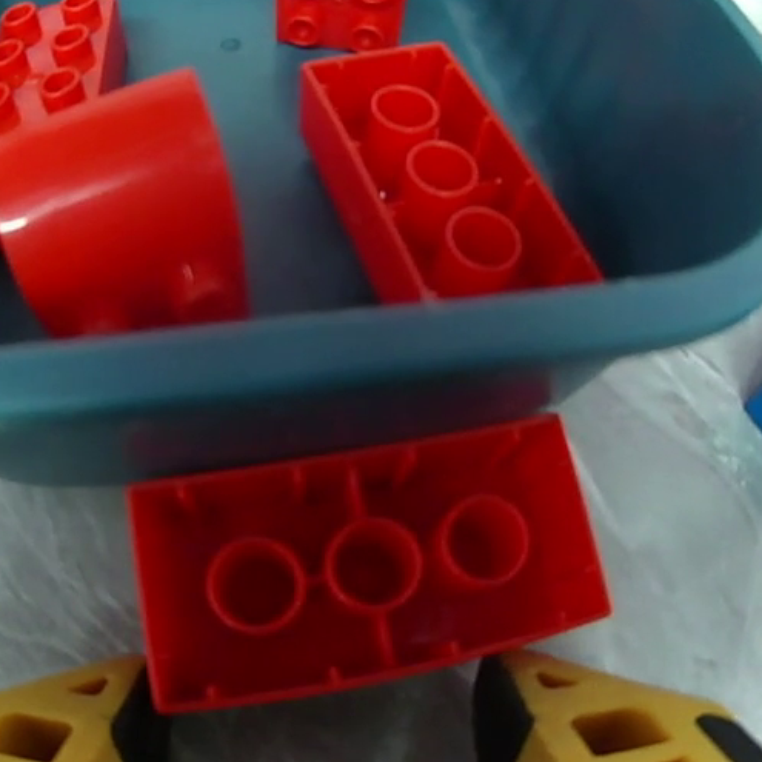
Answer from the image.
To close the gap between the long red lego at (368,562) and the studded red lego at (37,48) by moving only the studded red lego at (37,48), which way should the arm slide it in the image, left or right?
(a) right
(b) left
a
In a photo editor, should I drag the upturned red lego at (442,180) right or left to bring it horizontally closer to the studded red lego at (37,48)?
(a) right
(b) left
b
